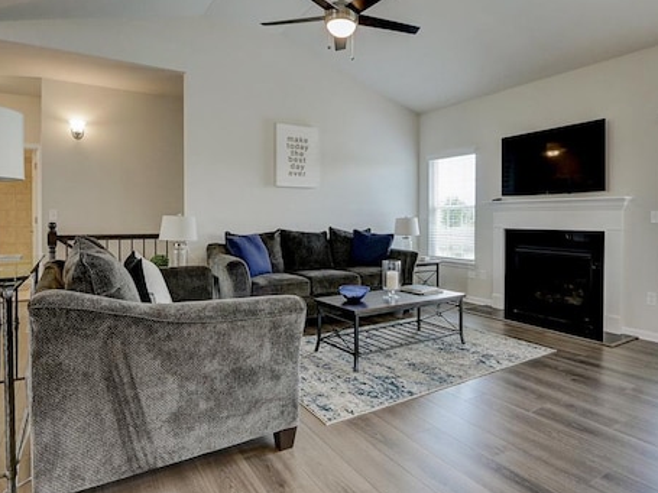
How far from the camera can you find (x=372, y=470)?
2056 mm

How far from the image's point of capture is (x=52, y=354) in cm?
171

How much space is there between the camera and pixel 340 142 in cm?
592

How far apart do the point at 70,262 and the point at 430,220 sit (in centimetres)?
512

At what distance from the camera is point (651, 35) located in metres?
3.59

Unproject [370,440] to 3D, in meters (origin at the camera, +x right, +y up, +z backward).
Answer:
(0.23, -1.01, -2.33)

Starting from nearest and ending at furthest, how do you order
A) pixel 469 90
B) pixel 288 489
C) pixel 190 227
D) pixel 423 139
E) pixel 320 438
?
pixel 288 489 < pixel 320 438 < pixel 190 227 < pixel 469 90 < pixel 423 139

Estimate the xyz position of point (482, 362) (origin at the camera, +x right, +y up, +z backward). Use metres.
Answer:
(1.22, -0.91, -3.43)

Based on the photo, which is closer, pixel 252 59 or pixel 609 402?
pixel 609 402

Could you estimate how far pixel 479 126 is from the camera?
554 centimetres

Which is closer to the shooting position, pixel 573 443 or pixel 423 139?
pixel 573 443

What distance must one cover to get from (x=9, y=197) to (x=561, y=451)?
292 inches

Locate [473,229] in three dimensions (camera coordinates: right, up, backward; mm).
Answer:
(1942, 235, -5751)

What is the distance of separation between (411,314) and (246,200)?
235cm

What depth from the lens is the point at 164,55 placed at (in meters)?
4.74

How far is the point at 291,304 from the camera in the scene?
2.11 meters

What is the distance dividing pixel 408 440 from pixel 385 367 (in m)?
1.04

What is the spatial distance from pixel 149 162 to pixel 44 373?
4.51 m

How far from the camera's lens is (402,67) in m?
5.33

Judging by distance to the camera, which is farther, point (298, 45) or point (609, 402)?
point (298, 45)

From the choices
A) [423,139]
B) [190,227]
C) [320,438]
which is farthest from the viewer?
[423,139]

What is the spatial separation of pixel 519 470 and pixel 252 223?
13.2ft

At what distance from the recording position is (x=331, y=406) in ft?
8.95
